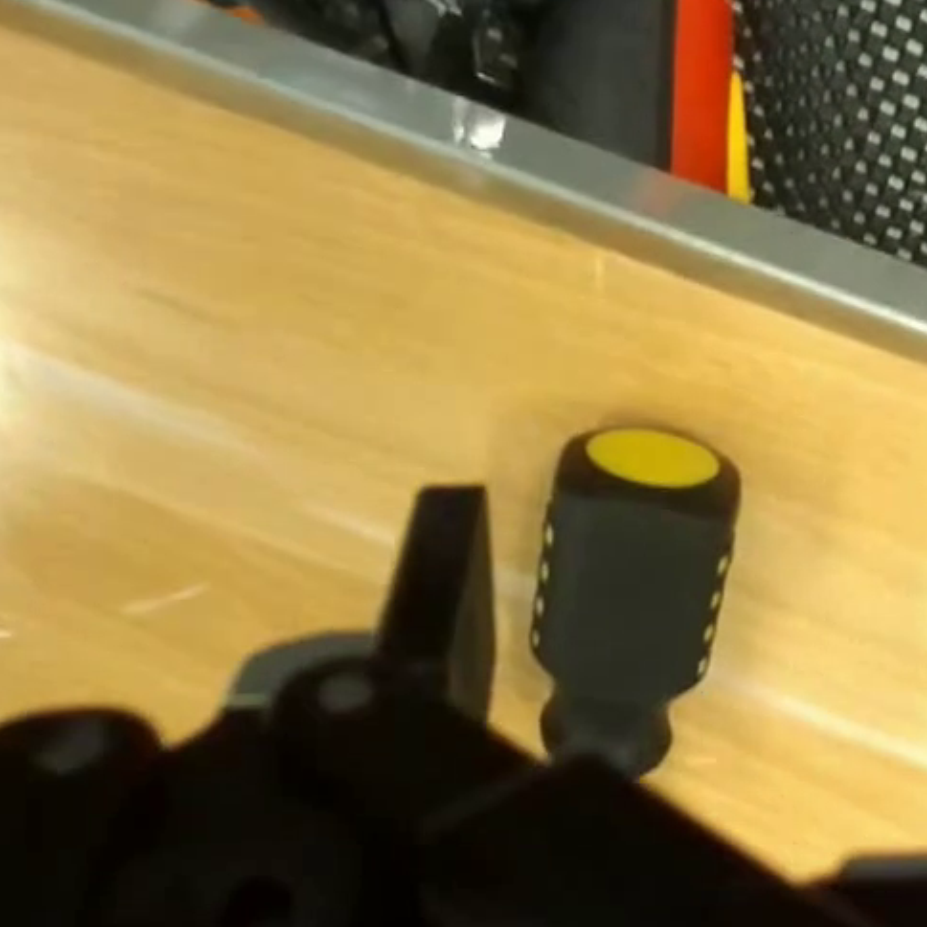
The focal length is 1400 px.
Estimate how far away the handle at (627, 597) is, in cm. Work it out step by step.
Physical size ≈ 3.1 cm
Edges: (539, 579), (719, 616)
Size in pixels = √((719 − 539)² + (616 − 579)²) = 184 px
Distance = focal length × physical size ÷ size in pixels = 1400 × 3.1 ÷ 184 = 23.6 cm
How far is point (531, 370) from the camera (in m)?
0.253
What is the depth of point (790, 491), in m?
0.260
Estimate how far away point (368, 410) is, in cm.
25.8
